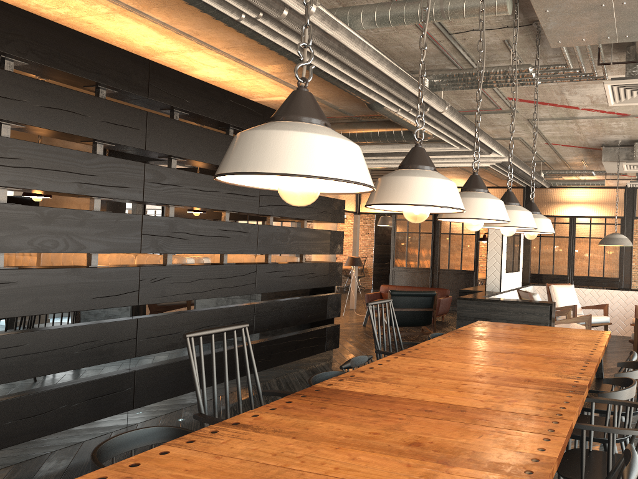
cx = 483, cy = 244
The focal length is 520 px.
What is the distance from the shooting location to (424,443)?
5.47 ft

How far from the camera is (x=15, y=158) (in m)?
3.08

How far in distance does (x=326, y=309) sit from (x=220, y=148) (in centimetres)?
232

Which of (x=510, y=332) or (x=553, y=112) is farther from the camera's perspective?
(x=553, y=112)

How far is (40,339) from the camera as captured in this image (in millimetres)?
3238

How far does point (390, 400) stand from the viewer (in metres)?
2.13

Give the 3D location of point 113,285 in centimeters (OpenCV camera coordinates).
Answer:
(-262, 29, 367)

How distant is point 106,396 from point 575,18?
407cm

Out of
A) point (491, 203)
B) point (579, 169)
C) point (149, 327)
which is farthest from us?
point (579, 169)

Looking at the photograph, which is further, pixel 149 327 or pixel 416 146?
pixel 149 327

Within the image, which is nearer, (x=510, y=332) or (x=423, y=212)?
(x=423, y=212)

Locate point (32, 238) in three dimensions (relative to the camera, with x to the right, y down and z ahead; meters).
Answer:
(-2.76, -0.04, 3.17)

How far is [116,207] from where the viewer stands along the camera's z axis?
24.3 feet

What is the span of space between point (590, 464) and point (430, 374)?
2.84ft

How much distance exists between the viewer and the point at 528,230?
142 inches

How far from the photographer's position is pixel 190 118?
14.7 ft

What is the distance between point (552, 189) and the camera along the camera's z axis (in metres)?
10.3

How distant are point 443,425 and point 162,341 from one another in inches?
128

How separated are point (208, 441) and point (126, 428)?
2.95 m

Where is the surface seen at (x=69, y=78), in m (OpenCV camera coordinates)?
(-2.75, -1.11, 3.44)

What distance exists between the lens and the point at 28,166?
3138 mm

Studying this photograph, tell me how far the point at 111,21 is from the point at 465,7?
2991 mm

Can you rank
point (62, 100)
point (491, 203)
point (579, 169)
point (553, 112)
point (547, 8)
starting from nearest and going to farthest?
1. point (491, 203)
2. point (547, 8)
3. point (62, 100)
4. point (553, 112)
5. point (579, 169)
